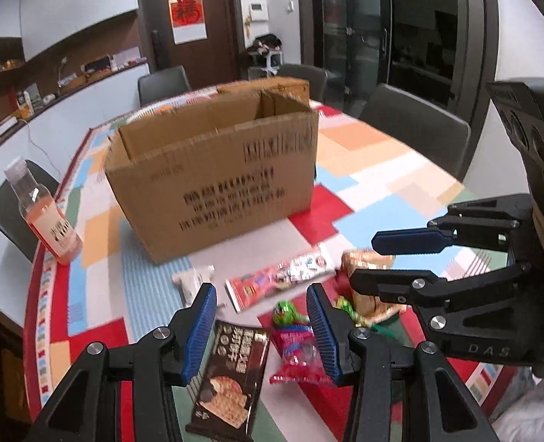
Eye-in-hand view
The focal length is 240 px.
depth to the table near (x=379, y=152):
47.7 cm
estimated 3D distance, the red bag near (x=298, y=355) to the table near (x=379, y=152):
46.0 cm
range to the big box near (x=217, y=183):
23.8 cm
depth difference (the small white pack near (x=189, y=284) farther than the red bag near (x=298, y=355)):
6.0 cm
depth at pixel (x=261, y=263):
28.1 cm
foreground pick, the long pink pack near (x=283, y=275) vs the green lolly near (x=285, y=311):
the green lolly
